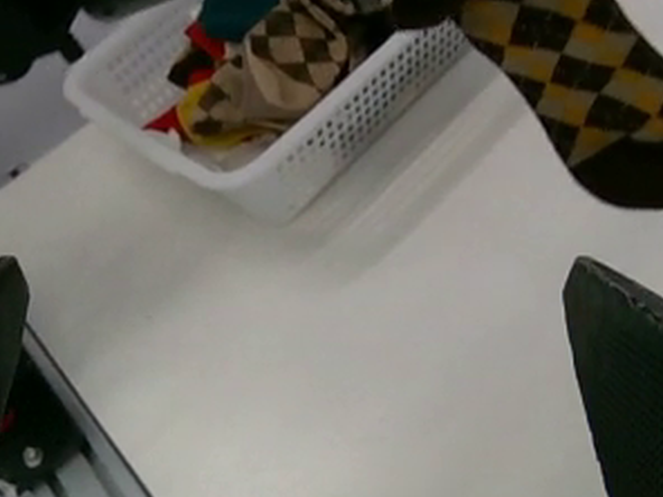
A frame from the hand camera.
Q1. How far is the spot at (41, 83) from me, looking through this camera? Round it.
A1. About 92 centimeters

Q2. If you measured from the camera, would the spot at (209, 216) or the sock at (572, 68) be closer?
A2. The sock at (572, 68)

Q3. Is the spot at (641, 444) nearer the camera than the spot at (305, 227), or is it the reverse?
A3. The spot at (641, 444)

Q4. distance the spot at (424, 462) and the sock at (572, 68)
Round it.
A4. About 28 centimeters

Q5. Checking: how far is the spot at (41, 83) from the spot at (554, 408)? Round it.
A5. About 64 centimeters

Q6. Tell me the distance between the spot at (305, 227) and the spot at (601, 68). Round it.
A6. About 37 centimeters

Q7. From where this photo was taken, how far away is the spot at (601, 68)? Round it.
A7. About 36 centimeters

